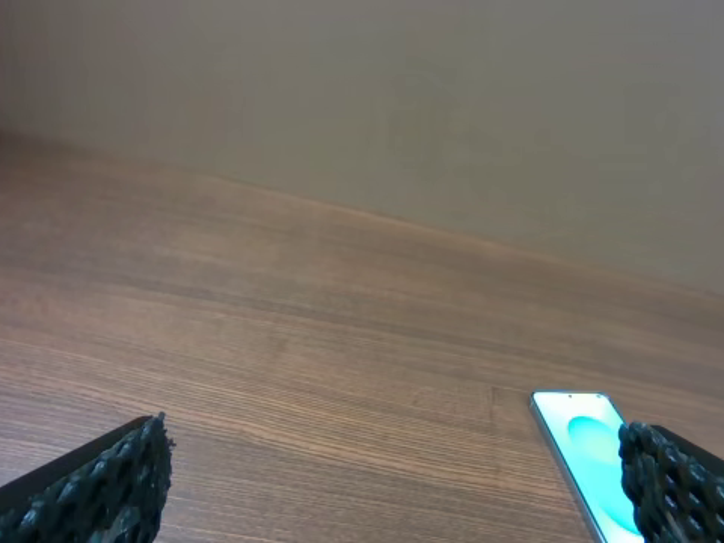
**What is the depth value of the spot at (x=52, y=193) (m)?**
Depth: 0.53 m.

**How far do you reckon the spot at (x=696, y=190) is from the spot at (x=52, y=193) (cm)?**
Just about 72 cm.

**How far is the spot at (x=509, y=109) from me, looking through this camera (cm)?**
The camera is 55 cm from the spot at (x=509, y=109).

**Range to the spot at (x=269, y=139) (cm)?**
That's 61 cm.

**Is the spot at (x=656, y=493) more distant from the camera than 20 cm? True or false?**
False

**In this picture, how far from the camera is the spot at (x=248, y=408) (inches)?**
Approximately 13 in.

